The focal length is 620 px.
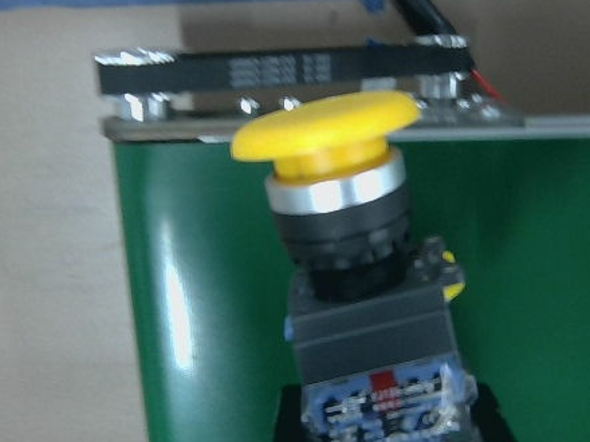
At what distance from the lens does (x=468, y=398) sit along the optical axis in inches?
5.47

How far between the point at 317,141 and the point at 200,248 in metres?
0.085

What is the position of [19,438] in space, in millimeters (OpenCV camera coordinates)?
(-139, 110, 328)

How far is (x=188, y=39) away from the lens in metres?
0.254

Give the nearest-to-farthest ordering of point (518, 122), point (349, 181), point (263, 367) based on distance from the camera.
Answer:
point (349, 181), point (518, 122), point (263, 367)

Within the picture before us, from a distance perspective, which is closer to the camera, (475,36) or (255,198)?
(255,198)

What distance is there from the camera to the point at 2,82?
0.265 m

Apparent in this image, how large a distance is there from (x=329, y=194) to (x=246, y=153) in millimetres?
22

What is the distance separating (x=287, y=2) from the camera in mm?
247

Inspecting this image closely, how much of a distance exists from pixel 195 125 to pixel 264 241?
0.141 ft

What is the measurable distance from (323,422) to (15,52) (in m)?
0.206

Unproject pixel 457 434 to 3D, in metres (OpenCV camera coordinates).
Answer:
(0.036, 0.048, 0.138)

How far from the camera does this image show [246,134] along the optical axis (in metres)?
0.142

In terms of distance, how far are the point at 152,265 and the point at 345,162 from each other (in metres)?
0.097

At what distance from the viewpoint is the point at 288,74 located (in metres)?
0.200

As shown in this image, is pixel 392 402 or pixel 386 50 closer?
pixel 392 402

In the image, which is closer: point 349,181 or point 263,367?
point 349,181

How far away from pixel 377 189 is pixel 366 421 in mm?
51

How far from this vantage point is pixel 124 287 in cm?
29.6

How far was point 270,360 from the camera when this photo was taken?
0.218 metres

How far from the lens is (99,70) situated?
0.193 metres

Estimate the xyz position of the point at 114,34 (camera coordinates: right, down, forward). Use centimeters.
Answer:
(-7.3, -7.6, 25.5)

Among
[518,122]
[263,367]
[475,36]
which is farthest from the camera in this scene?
[475,36]
